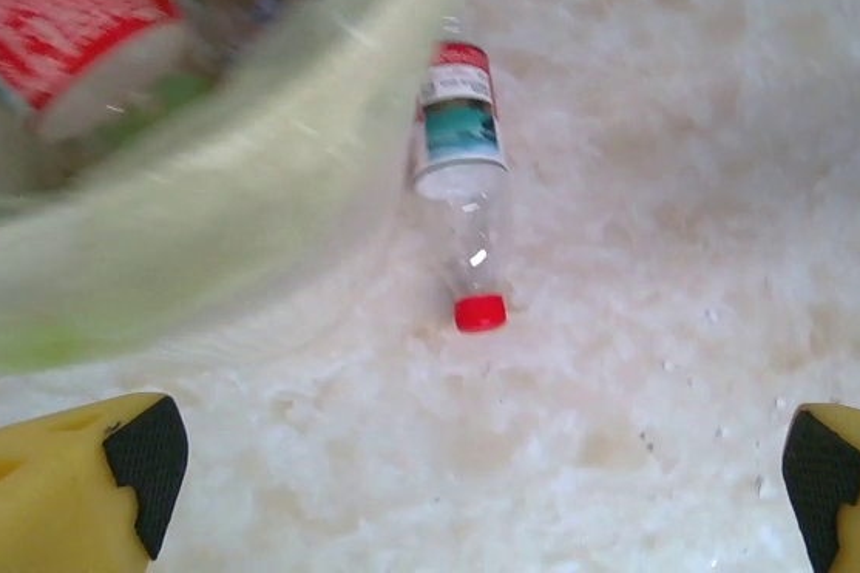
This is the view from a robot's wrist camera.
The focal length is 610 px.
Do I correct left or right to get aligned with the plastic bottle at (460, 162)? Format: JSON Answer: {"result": "left"}
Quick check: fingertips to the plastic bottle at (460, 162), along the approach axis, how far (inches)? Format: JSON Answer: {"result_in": 11.4}
